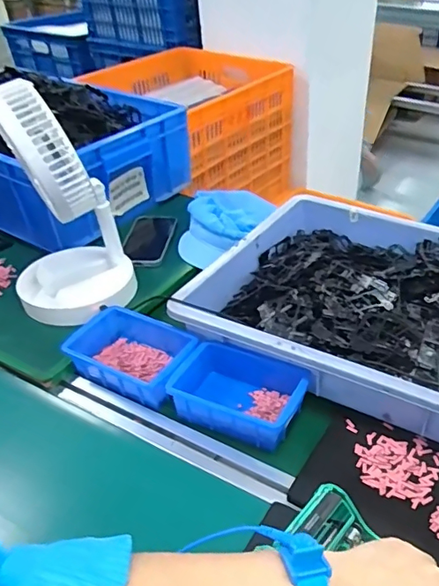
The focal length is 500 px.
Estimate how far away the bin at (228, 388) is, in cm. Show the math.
Edges: (176, 369), (296, 413)
True span ≈ 15.4 cm
Apparent span = √((296 - 176)² + (413 - 369)²) = 128 px
Distance = focal length × true span / apparent span = 500 × 15.4 / 128 = 60.2 cm
